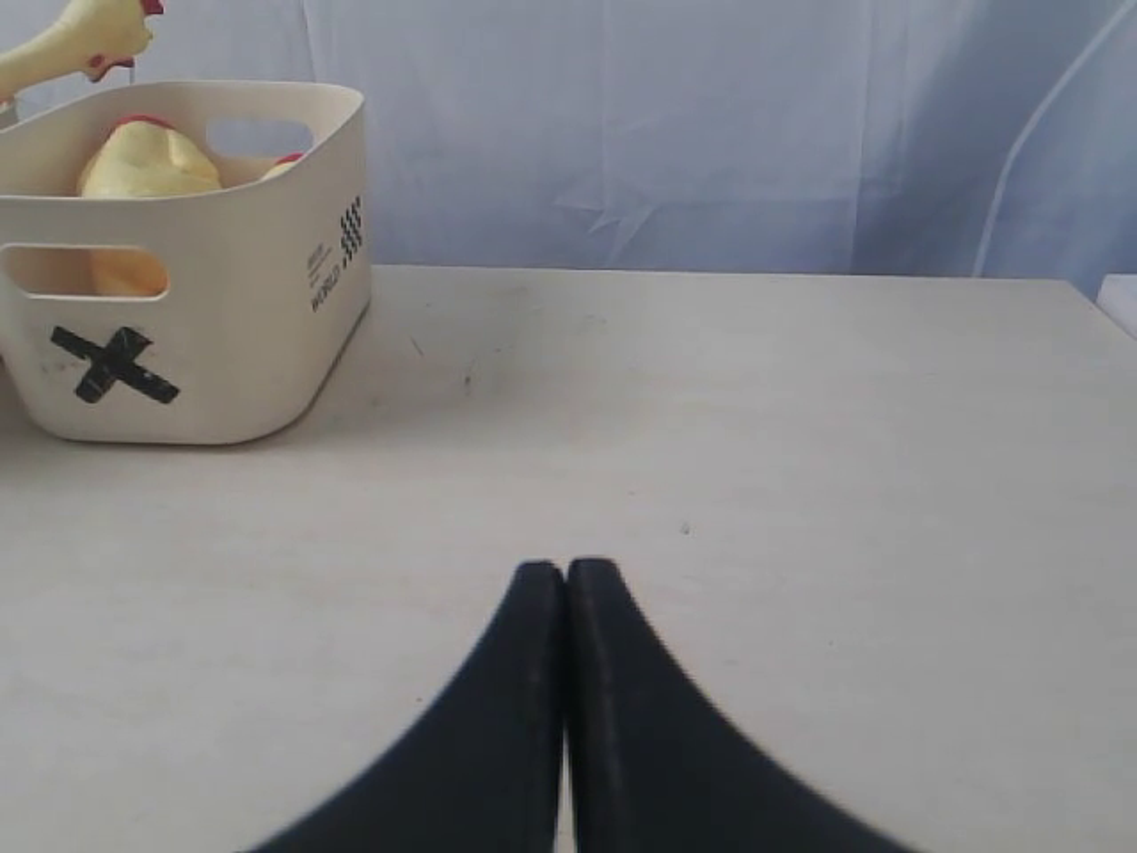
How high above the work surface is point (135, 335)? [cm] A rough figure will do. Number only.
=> 7
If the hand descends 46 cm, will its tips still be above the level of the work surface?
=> nope
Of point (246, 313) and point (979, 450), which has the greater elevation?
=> point (246, 313)
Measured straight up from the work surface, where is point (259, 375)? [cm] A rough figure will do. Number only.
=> 4
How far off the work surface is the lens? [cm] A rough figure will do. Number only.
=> 28
